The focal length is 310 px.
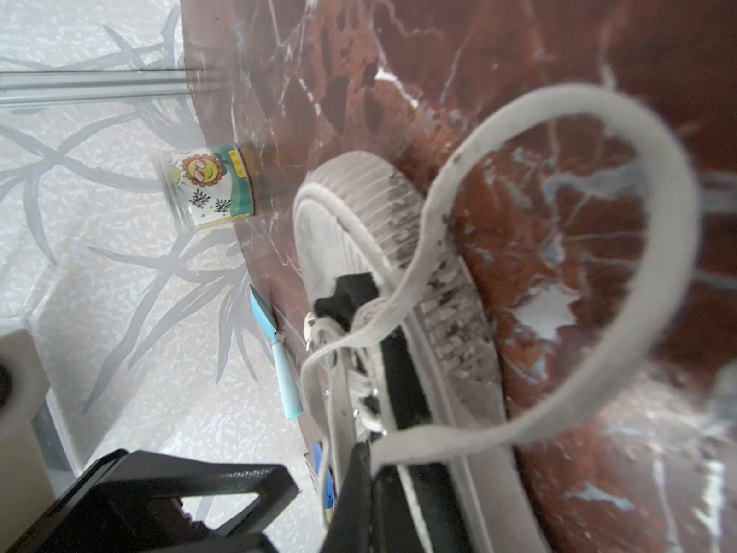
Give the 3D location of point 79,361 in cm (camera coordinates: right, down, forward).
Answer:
(-47.3, 13.1, 50.9)

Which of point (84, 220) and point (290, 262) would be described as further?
point (84, 220)

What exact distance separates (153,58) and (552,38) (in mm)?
666

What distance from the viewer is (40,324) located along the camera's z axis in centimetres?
48.9

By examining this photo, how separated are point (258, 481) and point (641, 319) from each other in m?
0.141

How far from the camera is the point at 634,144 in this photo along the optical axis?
6.5 centimetres

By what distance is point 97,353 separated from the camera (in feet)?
1.703

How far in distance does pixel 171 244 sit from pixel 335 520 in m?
0.628

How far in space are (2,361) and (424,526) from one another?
0.147 m

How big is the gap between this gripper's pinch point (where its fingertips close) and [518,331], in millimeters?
62

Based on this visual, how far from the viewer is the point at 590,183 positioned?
0.242 ft

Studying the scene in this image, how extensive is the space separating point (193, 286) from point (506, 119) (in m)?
0.623

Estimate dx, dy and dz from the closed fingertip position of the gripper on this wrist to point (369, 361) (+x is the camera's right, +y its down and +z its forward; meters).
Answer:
(0.002, -0.025, 0.009)

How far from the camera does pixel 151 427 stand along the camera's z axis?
0.549 m

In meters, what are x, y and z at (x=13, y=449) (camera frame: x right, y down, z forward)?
(-0.134, 0.061, 0.116)

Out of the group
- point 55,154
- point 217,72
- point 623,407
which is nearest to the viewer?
point 623,407

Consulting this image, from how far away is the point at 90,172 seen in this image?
0.523 metres

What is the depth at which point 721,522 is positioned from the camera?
71 millimetres

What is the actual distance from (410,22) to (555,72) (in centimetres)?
5.5

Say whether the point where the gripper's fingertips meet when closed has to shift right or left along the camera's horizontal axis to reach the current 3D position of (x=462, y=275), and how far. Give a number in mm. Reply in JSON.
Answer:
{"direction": "right", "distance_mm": 34}

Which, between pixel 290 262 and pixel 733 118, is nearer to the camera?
pixel 733 118

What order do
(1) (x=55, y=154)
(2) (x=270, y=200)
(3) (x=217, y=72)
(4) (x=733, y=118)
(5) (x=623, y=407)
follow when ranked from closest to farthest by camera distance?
(4) (x=733, y=118), (5) (x=623, y=407), (2) (x=270, y=200), (3) (x=217, y=72), (1) (x=55, y=154)

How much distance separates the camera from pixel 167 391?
562 millimetres

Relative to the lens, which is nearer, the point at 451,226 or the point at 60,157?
the point at 451,226

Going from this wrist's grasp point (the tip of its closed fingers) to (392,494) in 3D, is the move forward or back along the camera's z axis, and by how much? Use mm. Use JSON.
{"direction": "back", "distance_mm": 24}

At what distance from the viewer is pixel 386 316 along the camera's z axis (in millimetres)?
96

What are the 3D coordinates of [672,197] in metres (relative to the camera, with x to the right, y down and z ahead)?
(0.061, -0.015, 0.062)
